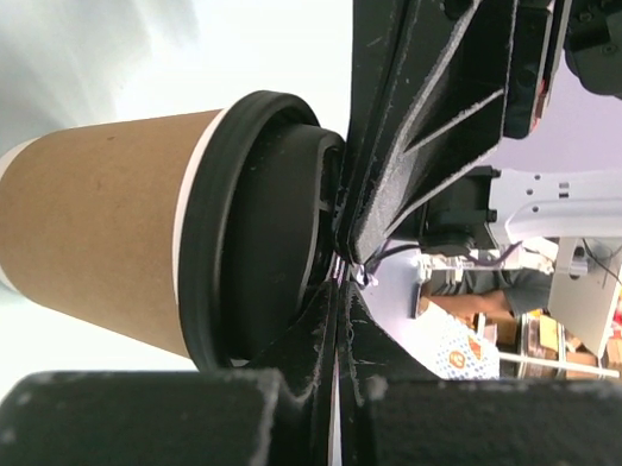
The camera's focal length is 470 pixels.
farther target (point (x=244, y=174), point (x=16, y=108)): point (x=16, y=108)
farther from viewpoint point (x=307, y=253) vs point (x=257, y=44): point (x=257, y=44)
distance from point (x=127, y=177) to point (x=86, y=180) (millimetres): 16
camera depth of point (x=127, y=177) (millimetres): 124
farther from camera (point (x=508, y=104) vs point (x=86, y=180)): point (x=508, y=104)
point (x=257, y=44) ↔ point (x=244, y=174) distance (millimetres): 208
